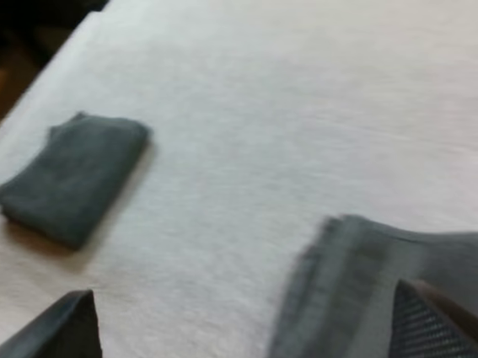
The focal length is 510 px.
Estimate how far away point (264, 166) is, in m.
0.514
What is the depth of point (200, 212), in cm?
51.6
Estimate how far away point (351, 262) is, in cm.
42.8
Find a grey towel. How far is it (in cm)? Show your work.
Location: (61, 195)
Edges: (32, 229), (106, 118)
Size in pixels = √((106 - 32)² + (229 - 118)²) = 133 px
Physical size ≈ 16.0 cm
Distance from the camera = focal length · physical size / size in pixels = 510 · 16.0 / 133 = 61.4 cm
